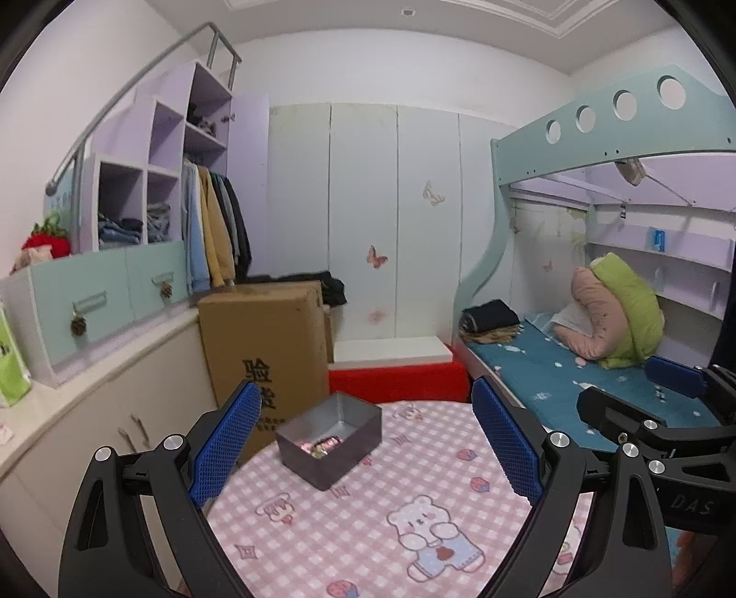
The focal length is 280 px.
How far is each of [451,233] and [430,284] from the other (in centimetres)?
34.0

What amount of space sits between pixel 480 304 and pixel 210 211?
1.628 m

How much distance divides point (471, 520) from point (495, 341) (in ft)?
4.470

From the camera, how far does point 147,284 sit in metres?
0.766

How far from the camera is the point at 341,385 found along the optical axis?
1423 millimetres

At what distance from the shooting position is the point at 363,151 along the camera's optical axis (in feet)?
4.879

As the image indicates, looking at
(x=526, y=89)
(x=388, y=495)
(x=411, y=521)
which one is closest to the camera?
(x=411, y=521)

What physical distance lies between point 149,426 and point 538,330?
207.4 centimetres

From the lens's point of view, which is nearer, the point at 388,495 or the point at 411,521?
the point at 411,521

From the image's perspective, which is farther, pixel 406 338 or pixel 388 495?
pixel 406 338

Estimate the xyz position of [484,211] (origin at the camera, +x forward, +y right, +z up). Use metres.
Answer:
(1.609, 0.762, 0.601)

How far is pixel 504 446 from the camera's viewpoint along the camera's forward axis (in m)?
0.081

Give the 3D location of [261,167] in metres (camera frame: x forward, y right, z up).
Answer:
(1.408, -0.578, 0.794)

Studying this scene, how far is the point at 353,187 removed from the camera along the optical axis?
1.542 metres

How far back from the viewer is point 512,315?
59.10 inches

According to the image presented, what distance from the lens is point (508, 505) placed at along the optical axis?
271 millimetres

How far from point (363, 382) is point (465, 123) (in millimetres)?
1698

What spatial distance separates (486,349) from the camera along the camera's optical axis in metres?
1.426

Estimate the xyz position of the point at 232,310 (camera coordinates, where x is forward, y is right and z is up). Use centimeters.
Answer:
(93.3, -46.5, -1.2)

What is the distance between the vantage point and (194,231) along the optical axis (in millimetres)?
996

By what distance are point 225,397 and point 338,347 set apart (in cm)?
75.5

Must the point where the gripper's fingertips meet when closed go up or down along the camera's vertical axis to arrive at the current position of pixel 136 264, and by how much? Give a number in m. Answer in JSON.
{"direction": "up", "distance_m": 0.173}

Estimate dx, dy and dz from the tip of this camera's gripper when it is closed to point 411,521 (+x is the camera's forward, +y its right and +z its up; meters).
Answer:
(0.145, 0.059, -0.230)

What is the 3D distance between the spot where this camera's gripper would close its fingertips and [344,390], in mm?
1365

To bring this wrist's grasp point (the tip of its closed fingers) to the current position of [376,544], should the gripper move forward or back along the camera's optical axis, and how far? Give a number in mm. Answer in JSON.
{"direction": "forward", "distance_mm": 112}

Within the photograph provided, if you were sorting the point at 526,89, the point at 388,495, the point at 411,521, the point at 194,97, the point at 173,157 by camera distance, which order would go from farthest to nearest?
the point at 526,89, the point at 194,97, the point at 173,157, the point at 388,495, the point at 411,521

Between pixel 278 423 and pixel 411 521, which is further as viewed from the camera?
pixel 278 423
